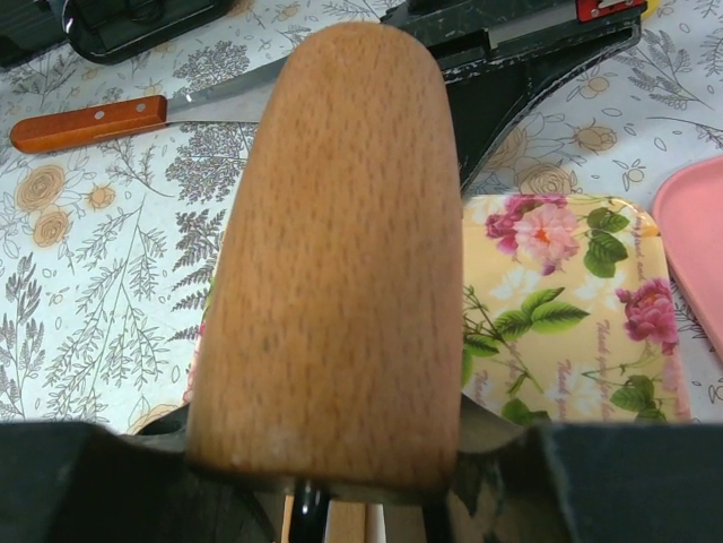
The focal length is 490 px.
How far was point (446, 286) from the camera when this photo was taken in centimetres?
6.5

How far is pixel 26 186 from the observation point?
33.6 centimetres

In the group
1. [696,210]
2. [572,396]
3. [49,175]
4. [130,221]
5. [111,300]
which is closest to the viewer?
[572,396]

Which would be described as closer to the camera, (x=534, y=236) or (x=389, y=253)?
(x=389, y=253)

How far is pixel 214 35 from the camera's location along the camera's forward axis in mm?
368

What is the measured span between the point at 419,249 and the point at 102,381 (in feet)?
0.84

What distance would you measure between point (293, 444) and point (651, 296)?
21.4cm

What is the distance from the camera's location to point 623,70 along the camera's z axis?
285mm

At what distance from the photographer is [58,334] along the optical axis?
278mm

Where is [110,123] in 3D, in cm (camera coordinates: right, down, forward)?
(-17.2, -10.1, 32.5)

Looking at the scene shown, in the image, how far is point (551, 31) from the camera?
170mm

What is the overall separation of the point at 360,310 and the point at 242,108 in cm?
30.4

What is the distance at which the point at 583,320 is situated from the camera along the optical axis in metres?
0.23

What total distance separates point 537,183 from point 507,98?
0.08 m

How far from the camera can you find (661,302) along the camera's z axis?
0.21 meters

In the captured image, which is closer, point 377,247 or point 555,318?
point 377,247

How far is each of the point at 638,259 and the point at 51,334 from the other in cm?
31.8

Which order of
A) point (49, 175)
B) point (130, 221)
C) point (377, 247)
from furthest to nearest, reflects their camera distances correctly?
point (49, 175) → point (130, 221) → point (377, 247)

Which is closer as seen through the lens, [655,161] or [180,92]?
[655,161]

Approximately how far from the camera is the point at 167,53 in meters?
0.37

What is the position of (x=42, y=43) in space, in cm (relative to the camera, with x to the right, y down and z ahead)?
(-26.7, -19.1, 39.4)

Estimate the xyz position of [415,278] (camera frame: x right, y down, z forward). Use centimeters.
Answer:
(0.7, 0.1, 6.1)
